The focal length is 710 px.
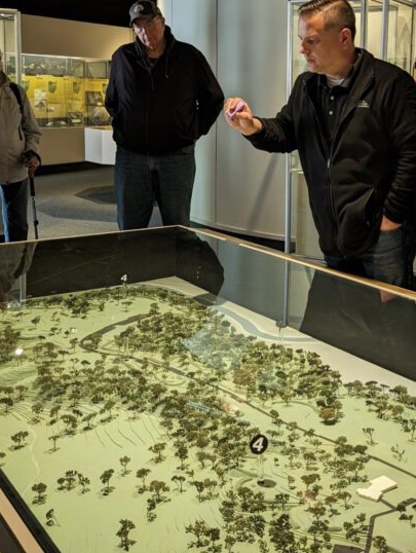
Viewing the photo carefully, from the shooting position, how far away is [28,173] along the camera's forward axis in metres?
5.32

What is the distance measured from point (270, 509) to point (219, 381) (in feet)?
1.64

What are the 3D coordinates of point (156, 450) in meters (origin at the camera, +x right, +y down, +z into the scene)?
(-0.09, 0.33, 1.42)

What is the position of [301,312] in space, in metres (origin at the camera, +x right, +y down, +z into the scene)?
(0.27, 0.10, 2.07)

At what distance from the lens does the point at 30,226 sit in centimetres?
838

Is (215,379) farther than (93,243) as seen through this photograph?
No

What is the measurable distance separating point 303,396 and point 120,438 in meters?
0.41

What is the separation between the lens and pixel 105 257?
2.74m

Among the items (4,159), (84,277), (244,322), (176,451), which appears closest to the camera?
(176,451)

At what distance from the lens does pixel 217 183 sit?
7.72m

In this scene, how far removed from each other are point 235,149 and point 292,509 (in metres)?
6.48

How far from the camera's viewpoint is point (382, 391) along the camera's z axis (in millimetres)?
1602

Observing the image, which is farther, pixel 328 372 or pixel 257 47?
pixel 257 47

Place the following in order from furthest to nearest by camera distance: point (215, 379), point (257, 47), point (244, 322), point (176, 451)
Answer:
point (257, 47) > point (244, 322) > point (215, 379) > point (176, 451)

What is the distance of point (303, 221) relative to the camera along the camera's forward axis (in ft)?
21.4

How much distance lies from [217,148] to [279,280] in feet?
18.1

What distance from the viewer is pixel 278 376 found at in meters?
1.71

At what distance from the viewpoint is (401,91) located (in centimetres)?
263

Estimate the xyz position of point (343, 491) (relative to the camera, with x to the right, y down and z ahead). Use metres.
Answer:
(0.23, 0.36, 1.24)

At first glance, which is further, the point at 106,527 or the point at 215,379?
the point at 215,379

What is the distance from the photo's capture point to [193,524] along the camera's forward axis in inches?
46.7

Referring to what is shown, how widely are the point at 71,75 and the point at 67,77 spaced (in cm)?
14

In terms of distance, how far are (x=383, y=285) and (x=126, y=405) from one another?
965 mm
